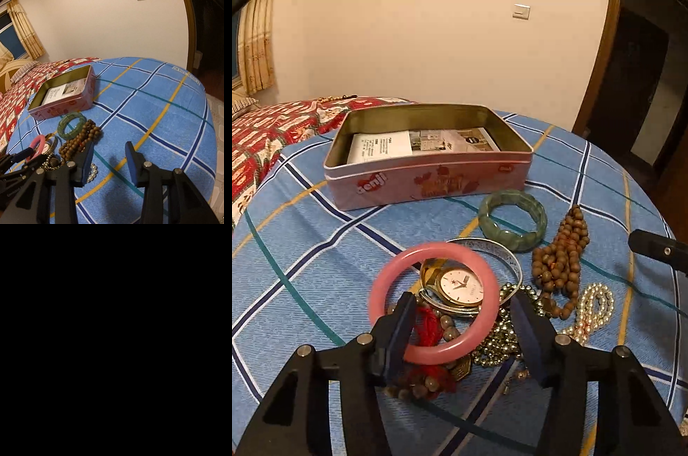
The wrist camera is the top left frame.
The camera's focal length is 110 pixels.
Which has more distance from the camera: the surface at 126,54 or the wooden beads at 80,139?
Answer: the surface at 126,54
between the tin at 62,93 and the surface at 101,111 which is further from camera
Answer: the tin at 62,93
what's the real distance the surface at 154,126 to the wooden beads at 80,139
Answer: 123 mm
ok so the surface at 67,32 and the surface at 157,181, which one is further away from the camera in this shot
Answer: the surface at 67,32
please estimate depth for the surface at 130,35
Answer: 1001 mm
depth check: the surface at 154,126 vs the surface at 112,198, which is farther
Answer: the surface at 154,126
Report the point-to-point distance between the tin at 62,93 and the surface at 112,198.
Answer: 317 mm
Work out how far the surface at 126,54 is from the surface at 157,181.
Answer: 1463 mm
